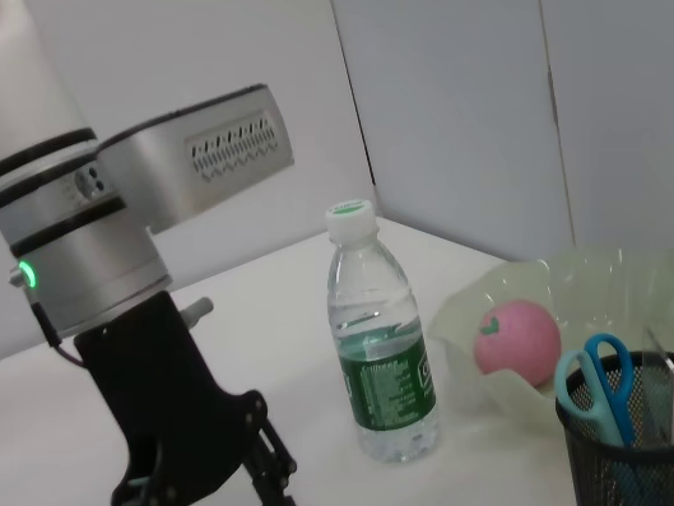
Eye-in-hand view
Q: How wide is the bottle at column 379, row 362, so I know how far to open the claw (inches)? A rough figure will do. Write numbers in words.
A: Two inches.
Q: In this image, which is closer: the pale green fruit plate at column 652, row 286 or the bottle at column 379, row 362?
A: The bottle.
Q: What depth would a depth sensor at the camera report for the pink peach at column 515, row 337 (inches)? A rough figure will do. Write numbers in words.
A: Twenty-two inches.
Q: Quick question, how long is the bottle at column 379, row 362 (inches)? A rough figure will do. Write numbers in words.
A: Seven inches.
